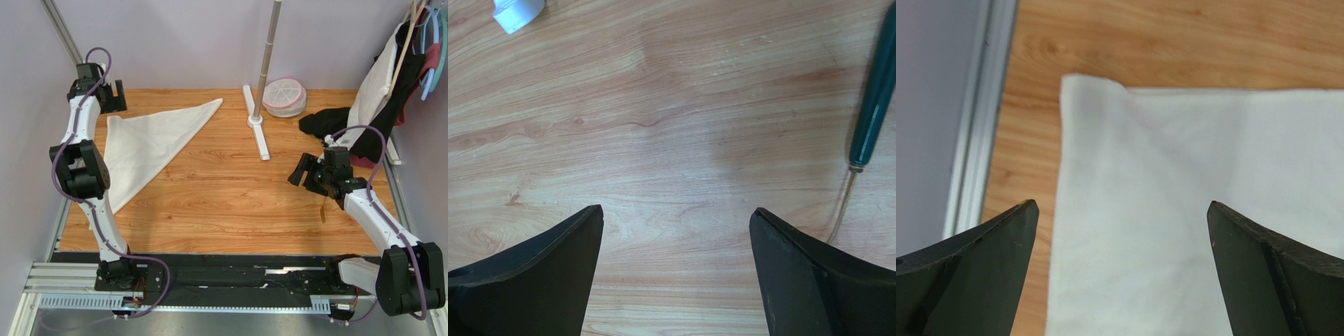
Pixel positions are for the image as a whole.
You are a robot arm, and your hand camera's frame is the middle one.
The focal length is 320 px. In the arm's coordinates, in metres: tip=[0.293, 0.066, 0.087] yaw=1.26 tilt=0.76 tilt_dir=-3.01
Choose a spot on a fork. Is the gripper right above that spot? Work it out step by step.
Fork: at (882, 81)
Going straight down, the gripper lands at: (716, 179)
Offset right in the picture ≈ 0.088 m
Offset up in the picture ≈ 0.061 m
Picture right, in the arm's axes = (cos(yaw), sin(yaw)) = (cos(1.26), sin(1.26)) = (0.306, 0.952)
Picture up, in the arm's axes = (-sin(yaw), cos(yaw)) = (-0.952, 0.306)
Move = offset right × picture right + offset up × picture up = 0.088 × (0.306, 0.952) + 0.061 × (-0.952, 0.306) = (-0.031, 0.102) m
Target = tip + move = (0.293, 0.066) + (-0.031, 0.102) = (0.262, 0.168) m
Length of the move = √((-0.031)² + 0.102²) = 0.107 m
Lined up (within 0.02 m)? 0.107 ≥ 0.02, so no
